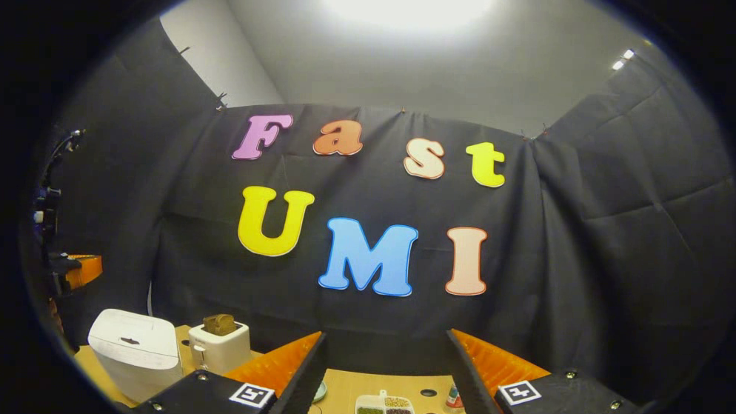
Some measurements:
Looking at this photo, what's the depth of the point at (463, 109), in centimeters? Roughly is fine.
225
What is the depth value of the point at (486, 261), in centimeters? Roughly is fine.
81
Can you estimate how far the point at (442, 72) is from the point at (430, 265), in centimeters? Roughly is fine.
205
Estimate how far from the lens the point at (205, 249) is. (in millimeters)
847
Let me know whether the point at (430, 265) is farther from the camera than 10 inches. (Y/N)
Y
